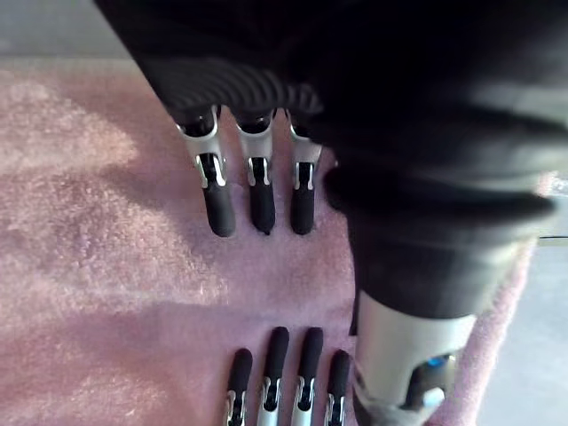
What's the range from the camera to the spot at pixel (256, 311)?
~18.9 cm

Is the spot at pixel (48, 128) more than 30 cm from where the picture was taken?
No

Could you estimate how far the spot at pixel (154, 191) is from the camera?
~16.3 cm

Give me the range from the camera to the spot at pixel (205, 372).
~18.9 cm

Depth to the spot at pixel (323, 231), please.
~18.1 cm

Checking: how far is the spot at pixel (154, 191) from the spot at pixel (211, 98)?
~10.8 cm

